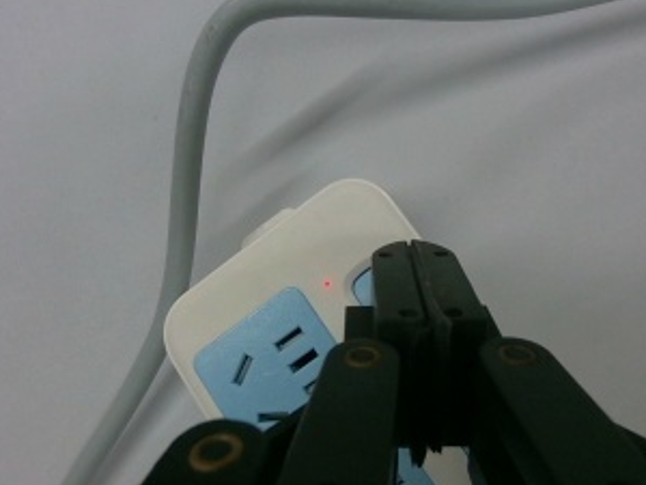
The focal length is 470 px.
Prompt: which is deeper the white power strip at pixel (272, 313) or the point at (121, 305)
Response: The point at (121, 305).

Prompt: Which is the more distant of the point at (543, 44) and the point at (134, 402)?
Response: The point at (134, 402).

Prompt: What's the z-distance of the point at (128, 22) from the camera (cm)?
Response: 17.4 cm.

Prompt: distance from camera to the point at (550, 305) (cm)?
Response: 13.2 cm.

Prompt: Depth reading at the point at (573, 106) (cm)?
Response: 13.5 cm.

